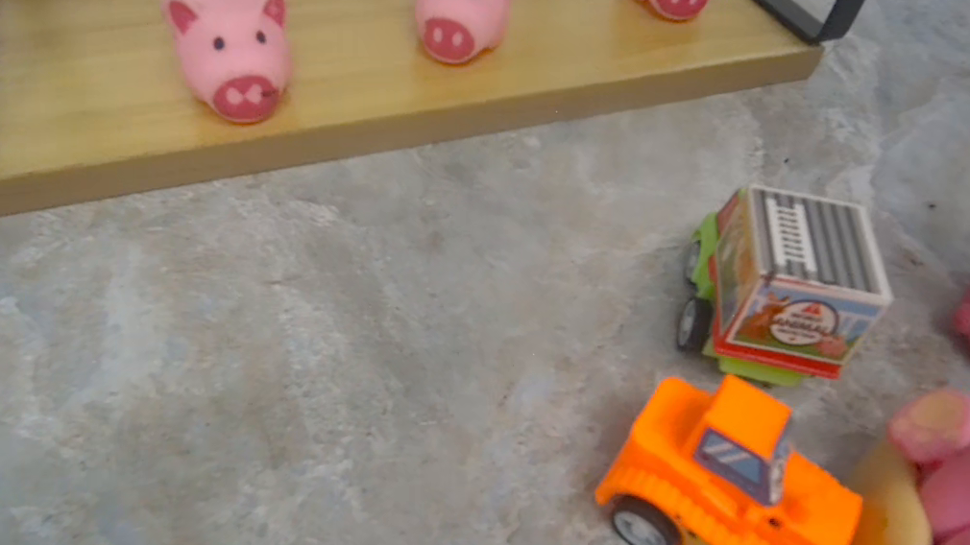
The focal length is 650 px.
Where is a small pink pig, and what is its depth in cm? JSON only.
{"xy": [228, 15], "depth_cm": 17.4}
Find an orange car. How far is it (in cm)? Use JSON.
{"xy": [708, 486], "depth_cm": 11.9}
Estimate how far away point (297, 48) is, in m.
0.21
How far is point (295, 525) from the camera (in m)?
0.13
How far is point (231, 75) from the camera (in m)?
0.17
